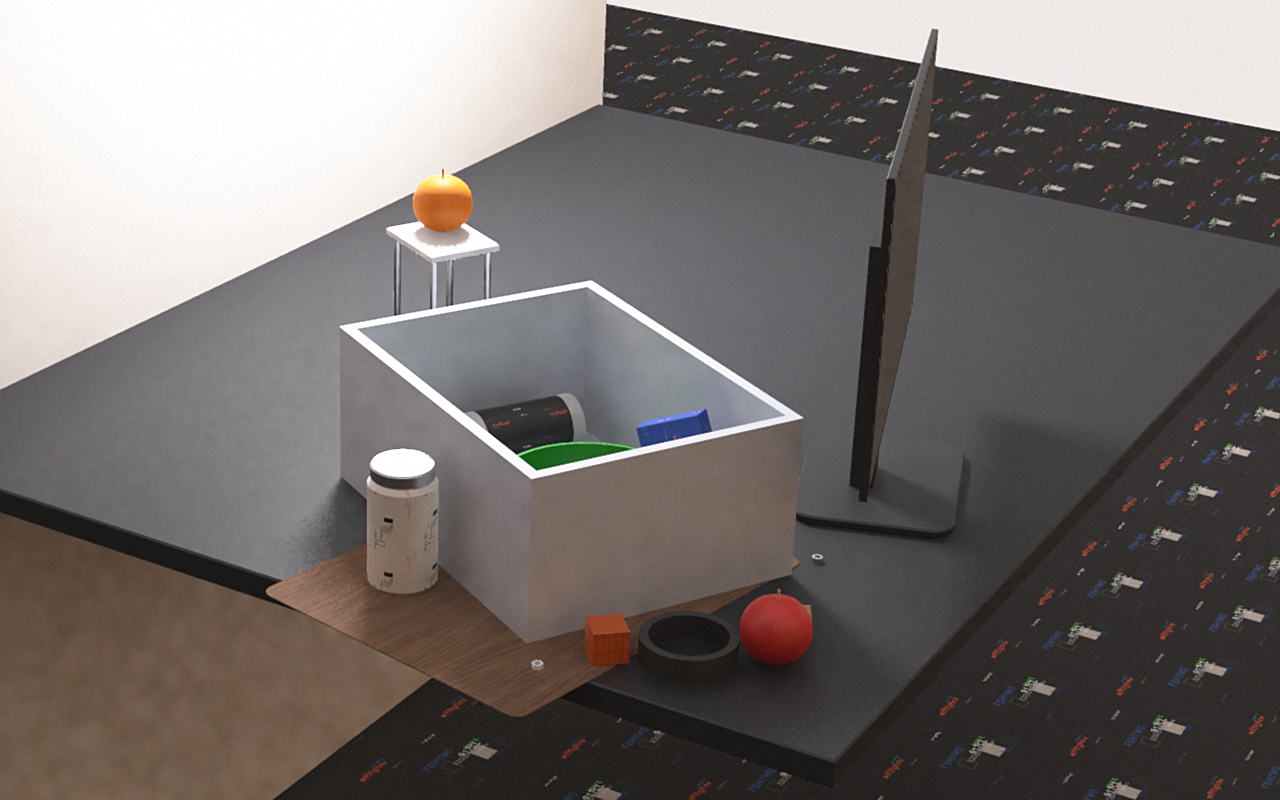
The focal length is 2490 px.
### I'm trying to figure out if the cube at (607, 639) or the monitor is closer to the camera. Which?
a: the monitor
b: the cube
b: the cube

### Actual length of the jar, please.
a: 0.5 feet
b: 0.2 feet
a: 0.5 feet

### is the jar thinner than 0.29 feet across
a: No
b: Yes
b: Yes

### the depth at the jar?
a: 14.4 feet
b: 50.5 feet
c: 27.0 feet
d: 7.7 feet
d: 7.7 feet

